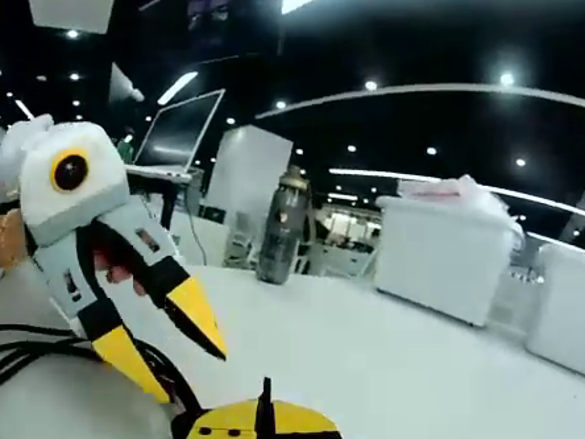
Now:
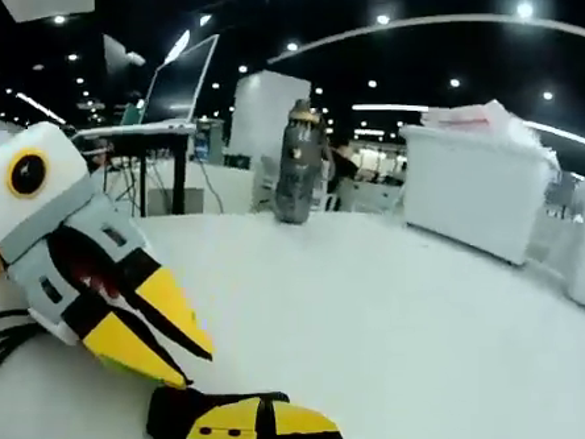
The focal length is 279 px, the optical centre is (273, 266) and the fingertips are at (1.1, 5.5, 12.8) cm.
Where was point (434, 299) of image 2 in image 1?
[404, 353]
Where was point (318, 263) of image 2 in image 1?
[300, 319]
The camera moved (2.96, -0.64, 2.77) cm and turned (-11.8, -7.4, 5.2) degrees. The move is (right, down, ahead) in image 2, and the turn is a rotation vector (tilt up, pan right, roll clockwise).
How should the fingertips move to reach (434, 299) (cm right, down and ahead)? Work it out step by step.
Match in image 1: (404, 353)
Lens distortion: too large to triangulate
Estimated depth ≈ 27.0 cm
Right of the camera ≈ 17.7 cm
Down from the camera ≈ 3.6 cm
From the fingertips = (right, down, depth) - fingertips = (17.7, 3.6, 27.0) - (1.1, 5.5, 12.8) = (16.6, -1.9, 14.2) cm
Between the fingers? no
